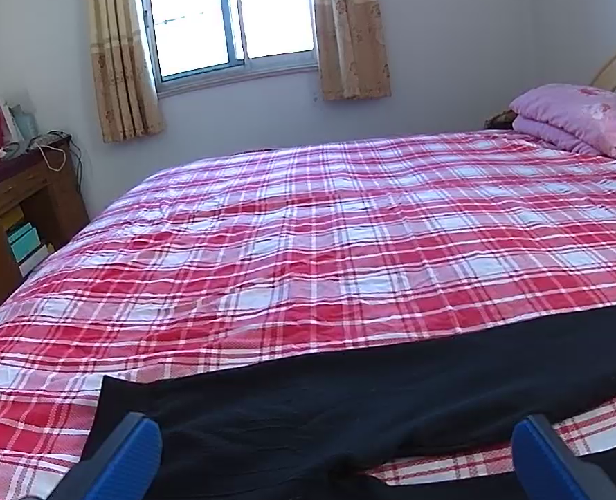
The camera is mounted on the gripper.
Would you say the spot at 569,11 sits under 3 m away from the camera? True or false?
=> True
From where this photo was taken, how far away is the spot at 135,454?
=> 0.09 m
What's the distance to the spot at 490,459 from the camera position?
=> 0.29 m
Who's farther from the camera here, the spot at 305,139 or the spot at 37,265?
=> The spot at 305,139
Estimate the camera's range to the spot at 243,142.
=> 2.35 m
Range to the spot at 38,224?
=> 2.08 m
So how far is the spot at 569,11 from the spot at 243,142?
=> 1.93 m
